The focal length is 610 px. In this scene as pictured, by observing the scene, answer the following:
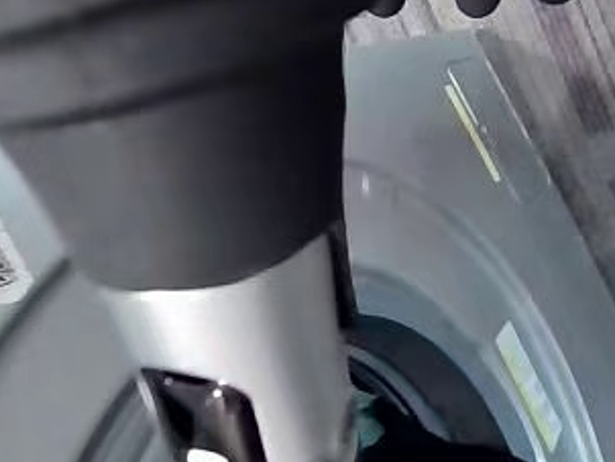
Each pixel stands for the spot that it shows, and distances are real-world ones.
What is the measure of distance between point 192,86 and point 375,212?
0.29 metres

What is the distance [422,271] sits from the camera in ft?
1.16

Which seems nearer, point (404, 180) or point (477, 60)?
point (404, 180)

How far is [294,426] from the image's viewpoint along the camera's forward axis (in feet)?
0.24

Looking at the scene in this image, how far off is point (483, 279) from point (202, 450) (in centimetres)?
34.1

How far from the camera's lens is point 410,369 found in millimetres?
346

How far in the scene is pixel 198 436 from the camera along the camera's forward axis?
72 millimetres

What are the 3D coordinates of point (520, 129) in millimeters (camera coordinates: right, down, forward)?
(198, -95, 552)

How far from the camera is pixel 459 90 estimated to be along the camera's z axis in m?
0.49

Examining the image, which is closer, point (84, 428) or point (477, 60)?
point (84, 428)

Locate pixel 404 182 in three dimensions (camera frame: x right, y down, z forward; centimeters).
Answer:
(5.8, -3.0, 36.7)

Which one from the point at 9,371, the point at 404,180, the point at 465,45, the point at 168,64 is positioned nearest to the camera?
the point at 168,64

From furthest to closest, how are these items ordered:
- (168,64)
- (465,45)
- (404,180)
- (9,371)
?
(465,45) → (404,180) → (9,371) → (168,64)

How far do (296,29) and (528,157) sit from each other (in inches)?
20.53

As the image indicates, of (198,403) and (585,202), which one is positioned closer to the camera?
(198,403)

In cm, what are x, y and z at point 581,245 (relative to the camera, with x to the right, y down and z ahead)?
(24.9, 1.4, 54.3)

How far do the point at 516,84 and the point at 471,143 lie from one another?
0.588ft

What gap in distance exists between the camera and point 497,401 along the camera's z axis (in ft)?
1.22

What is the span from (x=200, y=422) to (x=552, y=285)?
1.424ft

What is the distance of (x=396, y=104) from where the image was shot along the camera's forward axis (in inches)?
15.74

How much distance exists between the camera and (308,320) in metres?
0.07

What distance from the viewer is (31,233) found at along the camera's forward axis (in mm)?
210

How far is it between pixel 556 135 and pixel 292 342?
58.9 cm
